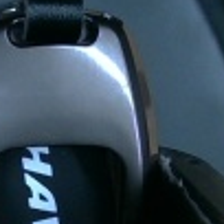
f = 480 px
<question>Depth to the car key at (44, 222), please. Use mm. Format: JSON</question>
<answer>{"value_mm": 87}</answer>
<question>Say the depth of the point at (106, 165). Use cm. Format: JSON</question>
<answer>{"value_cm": 9.0}</answer>
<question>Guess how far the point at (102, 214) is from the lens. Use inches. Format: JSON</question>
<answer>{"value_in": 3.5}</answer>
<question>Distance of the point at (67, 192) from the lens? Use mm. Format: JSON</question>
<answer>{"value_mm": 88}</answer>
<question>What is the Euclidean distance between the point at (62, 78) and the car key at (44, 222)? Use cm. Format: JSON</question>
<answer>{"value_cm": 2.7}</answer>
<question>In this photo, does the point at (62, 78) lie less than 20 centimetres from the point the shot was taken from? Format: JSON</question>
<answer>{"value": true}</answer>
